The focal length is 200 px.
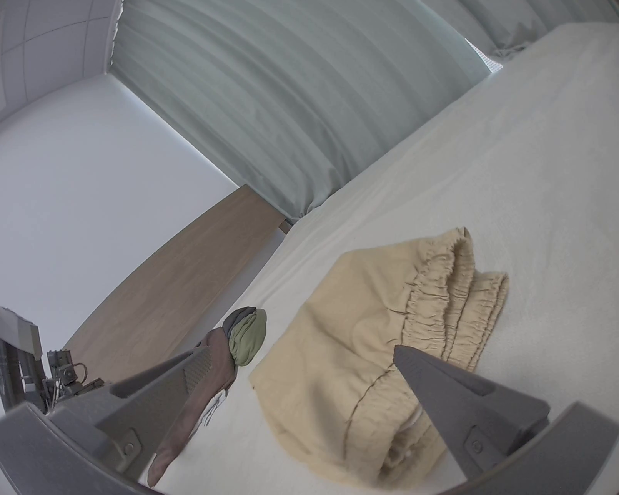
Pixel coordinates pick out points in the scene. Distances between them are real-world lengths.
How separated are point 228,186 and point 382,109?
111.1cm

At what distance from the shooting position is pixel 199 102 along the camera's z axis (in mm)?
1045

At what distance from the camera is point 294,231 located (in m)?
1.195

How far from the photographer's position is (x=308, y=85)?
2.713 ft

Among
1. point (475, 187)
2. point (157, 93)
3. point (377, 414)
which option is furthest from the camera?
point (157, 93)

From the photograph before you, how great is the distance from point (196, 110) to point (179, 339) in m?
1.416

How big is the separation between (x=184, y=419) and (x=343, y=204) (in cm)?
81.3

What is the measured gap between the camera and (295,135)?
103.1 cm

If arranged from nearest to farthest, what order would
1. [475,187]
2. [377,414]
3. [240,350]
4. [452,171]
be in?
[377,414], [475,187], [452,171], [240,350]

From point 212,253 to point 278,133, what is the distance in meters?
0.782

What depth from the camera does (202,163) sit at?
1305 millimetres

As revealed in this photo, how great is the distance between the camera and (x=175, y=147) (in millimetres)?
1211

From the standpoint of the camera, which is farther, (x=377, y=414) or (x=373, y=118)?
(x=373, y=118)

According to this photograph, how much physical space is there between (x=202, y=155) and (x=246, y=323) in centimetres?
141.8

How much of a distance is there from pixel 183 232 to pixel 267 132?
0.754 m

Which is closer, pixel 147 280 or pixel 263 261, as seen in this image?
pixel 147 280

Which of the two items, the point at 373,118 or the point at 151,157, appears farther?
the point at 151,157

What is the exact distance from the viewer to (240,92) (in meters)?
0.958

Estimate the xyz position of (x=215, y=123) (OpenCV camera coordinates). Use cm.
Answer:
(-62.0, -83.2, 112.3)

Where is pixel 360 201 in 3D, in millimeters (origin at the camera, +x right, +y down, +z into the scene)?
(157, -142, 600)

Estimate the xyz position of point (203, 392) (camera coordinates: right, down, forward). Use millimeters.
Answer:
(-217, 302, 325)

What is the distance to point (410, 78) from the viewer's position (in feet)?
2.143

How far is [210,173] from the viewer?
1.310 meters
